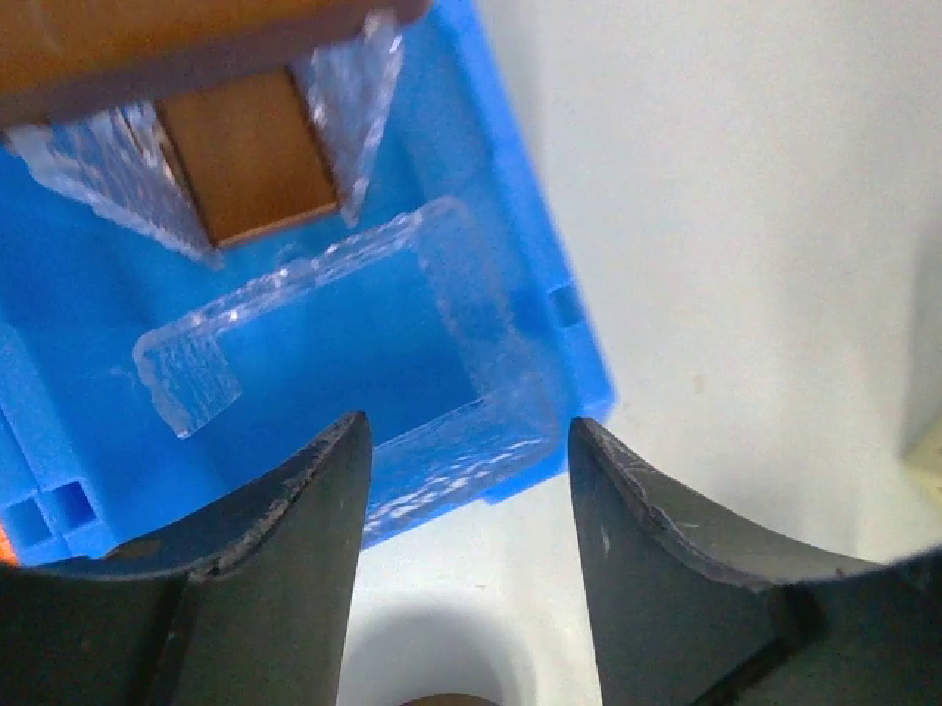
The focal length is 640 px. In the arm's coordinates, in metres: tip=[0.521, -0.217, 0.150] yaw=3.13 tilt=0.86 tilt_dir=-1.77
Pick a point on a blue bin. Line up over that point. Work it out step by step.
Blue bin: at (39, 294)
Spot straight below the gripper: (403, 386)
Gap right in the picture ~ -0.109 m
Gap up in the picture ~ 0.035 m
Picture right, in the arm's axes = (cos(yaw), sin(yaw)) = (cos(3.13), sin(3.13)) = (-1.000, 0.012)
Picture up, in the arm's axes = (-sin(yaw), cos(yaw)) = (-0.012, -1.000)
Move = gap right * picture right + gap up * picture up = -0.109 * (-1.000, 0.012) + 0.035 * (-0.012, -1.000) = (0.109, -0.036) m
Goal = tip + move = (0.521, -0.217) + (0.109, -0.036) = (0.630, -0.253) m
Length of the move = sqrt(0.109**2 + (-0.036)**2) = 0.115 m
Already lined up (within 0.02 m)? 0.115 >= 0.02, so no
